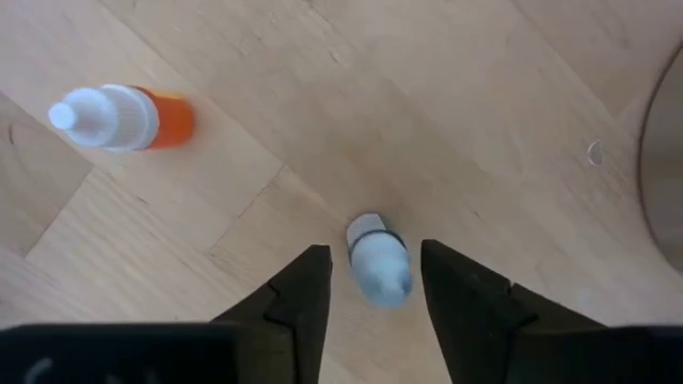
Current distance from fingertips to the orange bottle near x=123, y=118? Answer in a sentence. The Euclidean distance from the gripper fingertips to the orange bottle near x=123, y=118 is 79 mm.
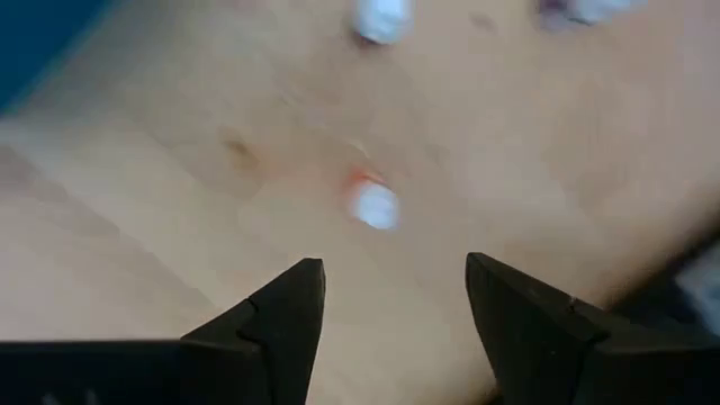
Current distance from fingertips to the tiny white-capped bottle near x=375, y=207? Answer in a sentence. The Euclidean distance from the gripper fingertips to the tiny white-capped bottle near x=375, y=207 is 85 mm.
